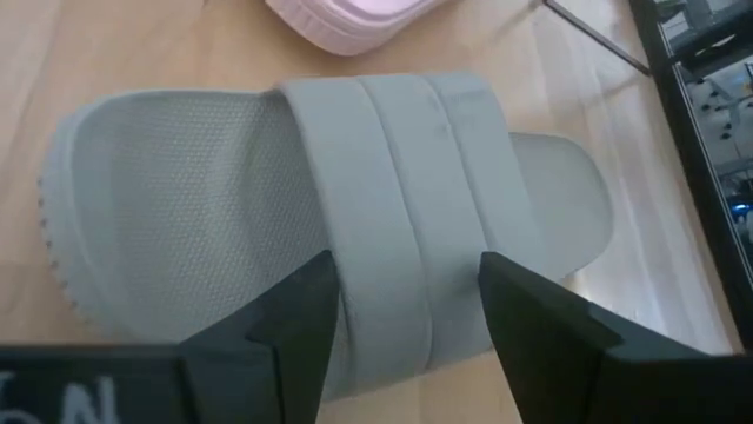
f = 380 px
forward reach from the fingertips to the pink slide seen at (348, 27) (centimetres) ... 7.2
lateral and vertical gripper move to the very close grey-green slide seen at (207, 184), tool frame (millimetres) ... left 57, up 25
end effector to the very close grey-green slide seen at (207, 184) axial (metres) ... 0.006
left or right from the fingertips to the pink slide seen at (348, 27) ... left
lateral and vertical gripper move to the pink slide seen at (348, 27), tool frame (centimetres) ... left 2.2, up 7.1
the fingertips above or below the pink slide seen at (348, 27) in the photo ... below
